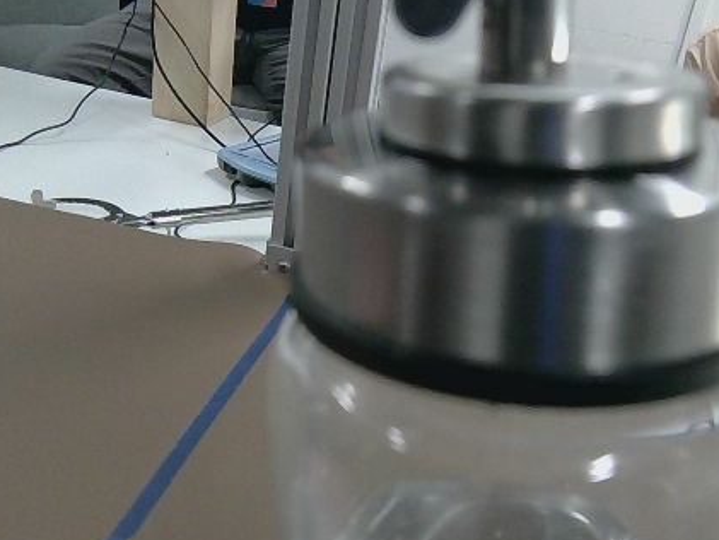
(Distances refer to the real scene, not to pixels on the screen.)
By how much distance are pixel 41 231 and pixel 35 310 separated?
12.2 cm

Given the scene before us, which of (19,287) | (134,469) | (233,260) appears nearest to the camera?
(134,469)

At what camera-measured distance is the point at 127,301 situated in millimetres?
557

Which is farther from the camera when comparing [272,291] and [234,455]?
[272,291]

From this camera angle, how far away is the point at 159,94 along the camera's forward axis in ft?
4.192

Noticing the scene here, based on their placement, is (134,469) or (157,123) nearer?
(134,469)

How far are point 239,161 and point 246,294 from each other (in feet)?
1.691

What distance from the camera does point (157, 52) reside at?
1254mm

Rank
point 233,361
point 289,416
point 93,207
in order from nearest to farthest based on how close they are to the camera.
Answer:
point 289,416
point 233,361
point 93,207

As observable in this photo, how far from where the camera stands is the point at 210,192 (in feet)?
3.387

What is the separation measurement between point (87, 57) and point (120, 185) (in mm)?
546

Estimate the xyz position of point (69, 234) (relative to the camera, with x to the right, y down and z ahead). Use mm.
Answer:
(-226, -28, 637)

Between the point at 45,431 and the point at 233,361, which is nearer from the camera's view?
the point at 45,431

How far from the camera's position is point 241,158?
1.081 metres

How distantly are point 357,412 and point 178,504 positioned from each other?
12.6cm

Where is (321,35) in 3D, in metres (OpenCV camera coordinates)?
(-0.025, -0.158, 0.534)

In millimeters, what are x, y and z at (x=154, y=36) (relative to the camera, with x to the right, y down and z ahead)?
(-315, -361, 1246)

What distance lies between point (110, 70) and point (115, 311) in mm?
1005

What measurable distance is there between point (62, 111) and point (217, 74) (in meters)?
0.241

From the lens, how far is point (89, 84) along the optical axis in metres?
1.435

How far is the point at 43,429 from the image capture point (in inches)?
16.94

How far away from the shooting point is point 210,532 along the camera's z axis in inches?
14.92

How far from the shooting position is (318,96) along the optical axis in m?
0.551
